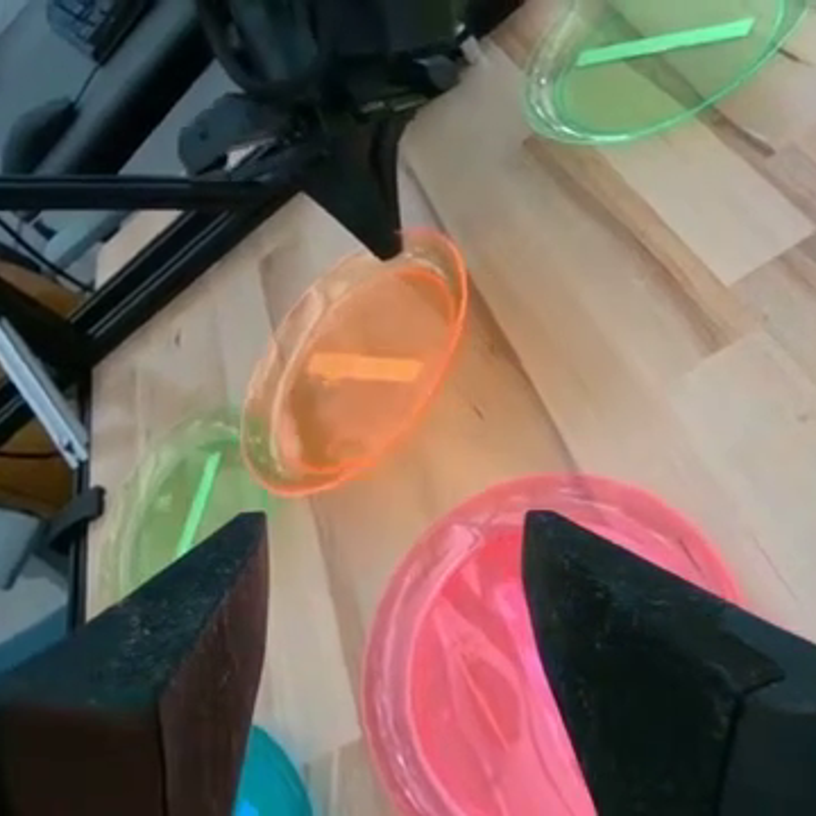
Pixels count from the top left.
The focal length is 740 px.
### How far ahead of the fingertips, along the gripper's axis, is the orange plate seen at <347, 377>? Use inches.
roughly 12.8 inches

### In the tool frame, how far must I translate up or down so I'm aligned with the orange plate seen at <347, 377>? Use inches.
down by 3.1 inches

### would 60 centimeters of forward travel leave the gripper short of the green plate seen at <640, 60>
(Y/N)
N

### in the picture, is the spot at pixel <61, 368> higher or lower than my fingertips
higher

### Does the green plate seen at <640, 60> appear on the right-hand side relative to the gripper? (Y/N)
Y

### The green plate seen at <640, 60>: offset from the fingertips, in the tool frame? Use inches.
right by 6.4 inches, then up by 3.9 inches, then forward by 14.3 inches

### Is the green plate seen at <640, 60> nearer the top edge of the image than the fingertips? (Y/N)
Y

